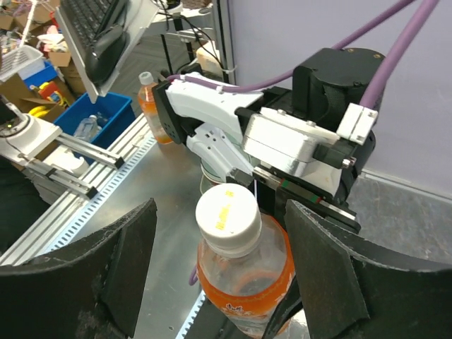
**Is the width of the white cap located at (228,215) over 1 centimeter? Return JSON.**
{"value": true}

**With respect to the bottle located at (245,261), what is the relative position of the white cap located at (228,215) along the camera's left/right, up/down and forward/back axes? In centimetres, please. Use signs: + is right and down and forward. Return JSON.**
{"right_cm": -0.9, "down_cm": -2.8, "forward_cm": -2.0}

